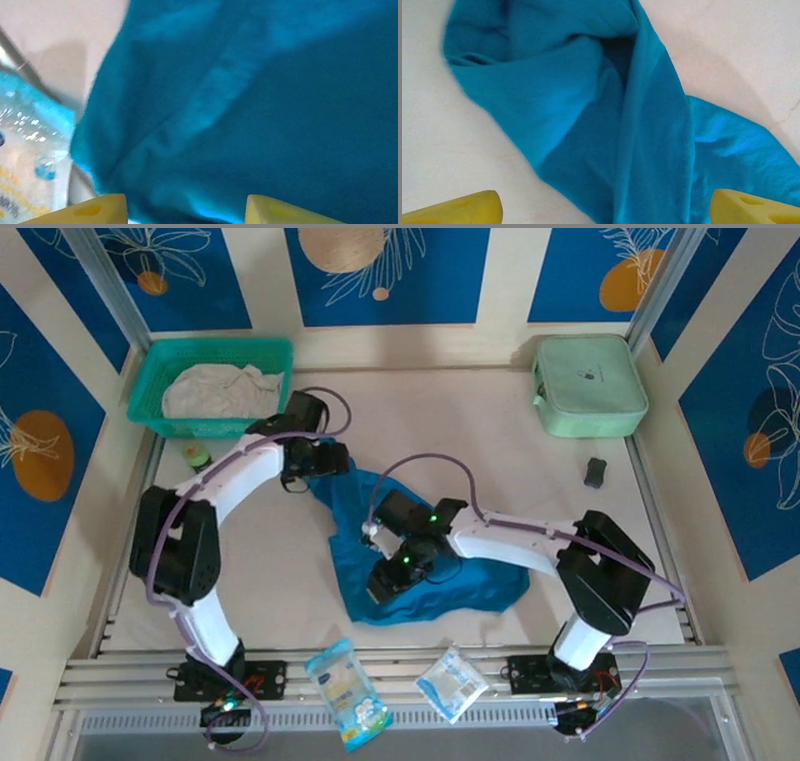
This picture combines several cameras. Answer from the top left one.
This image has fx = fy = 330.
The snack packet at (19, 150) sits 16.0 centimeters from the gripper's fingertips.
